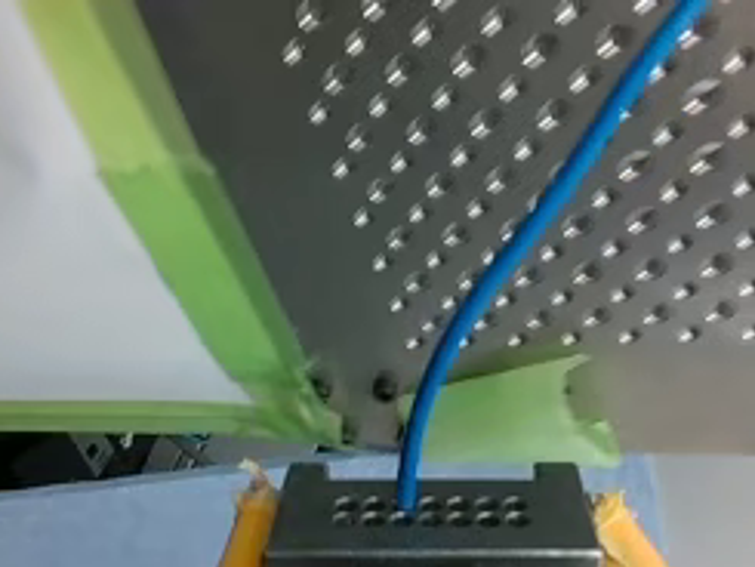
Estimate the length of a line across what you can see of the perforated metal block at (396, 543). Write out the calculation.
Physical span ~ 4.0 cm
Edge pixels: (266, 543), (599, 543)
Span in pixels = 599 - 266 = 333 px
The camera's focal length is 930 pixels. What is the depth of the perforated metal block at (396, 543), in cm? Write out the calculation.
Depth = focal length * physical span / span in pixels = 930 * 4.0 / 333 = 11.2 cm
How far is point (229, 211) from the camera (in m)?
0.325
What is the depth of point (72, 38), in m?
0.284
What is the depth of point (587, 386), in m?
0.351
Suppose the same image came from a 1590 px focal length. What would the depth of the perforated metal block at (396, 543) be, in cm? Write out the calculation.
Depth = focal length * physical span / span in pixels = 1590 * 4.0 / 333 = 19.1 cm
